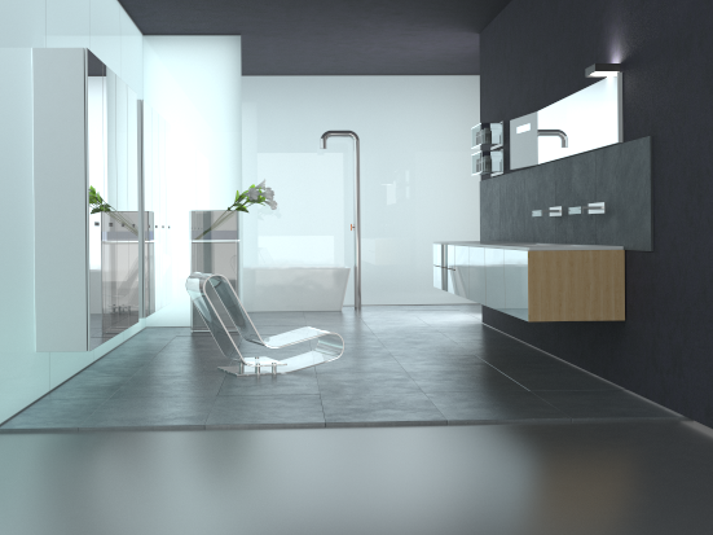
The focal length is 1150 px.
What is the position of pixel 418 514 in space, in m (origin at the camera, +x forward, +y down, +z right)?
(5.02, 1.07, 0.27)

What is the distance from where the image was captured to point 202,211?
1405 cm

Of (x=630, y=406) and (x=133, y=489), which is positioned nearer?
(x=133, y=489)

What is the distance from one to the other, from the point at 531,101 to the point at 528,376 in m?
3.51

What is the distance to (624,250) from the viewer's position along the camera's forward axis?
28.3ft

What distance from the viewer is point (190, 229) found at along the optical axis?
46.1 ft

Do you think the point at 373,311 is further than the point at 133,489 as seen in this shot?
Yes

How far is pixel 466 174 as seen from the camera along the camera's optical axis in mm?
18882

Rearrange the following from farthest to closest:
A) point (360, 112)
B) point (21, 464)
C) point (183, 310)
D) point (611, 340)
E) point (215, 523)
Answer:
point (360, 112) > point (183, 310) > point (611, 340) > point (21, 464) > point (215, 523)

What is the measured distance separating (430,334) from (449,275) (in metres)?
1.01

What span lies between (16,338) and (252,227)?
1099cm

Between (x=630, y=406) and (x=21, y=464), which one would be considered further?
(x=630, y=406)

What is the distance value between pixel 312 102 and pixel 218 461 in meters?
13.0

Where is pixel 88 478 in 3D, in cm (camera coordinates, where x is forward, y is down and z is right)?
(581, 106, -135)

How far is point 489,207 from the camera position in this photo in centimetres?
1428

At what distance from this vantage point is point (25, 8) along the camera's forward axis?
8.08 m

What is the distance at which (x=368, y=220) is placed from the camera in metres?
18.8

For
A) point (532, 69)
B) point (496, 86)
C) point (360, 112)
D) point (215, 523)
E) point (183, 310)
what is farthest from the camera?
point (360, 112)

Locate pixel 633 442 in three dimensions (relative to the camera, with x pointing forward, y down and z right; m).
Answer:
(6.68, 1.01, 1.60)

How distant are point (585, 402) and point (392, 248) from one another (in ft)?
35.6

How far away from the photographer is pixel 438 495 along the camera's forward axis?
212 inches

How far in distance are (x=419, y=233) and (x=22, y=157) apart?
11.4 meters

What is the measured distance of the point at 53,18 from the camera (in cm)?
907
